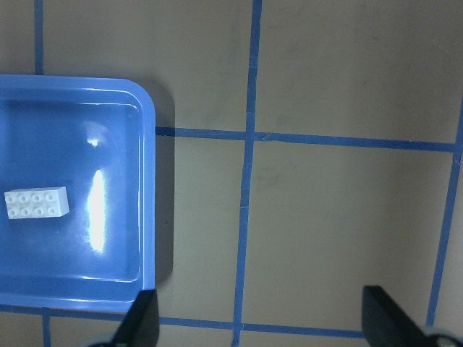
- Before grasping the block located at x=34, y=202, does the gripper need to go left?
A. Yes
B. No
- A
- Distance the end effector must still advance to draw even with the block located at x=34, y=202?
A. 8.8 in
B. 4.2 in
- A
